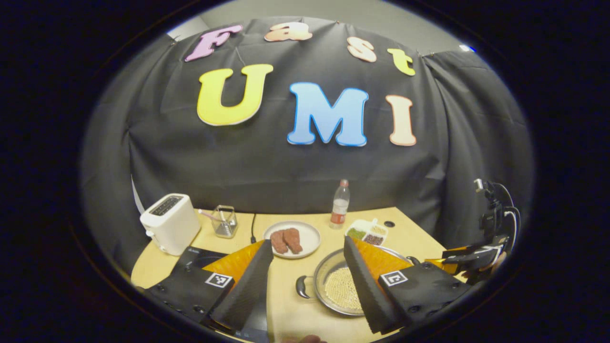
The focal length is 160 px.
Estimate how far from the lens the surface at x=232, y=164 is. Around 60.0cm.
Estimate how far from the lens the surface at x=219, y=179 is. Around 60.9cm.
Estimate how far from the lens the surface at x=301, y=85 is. Around 54.9cm.
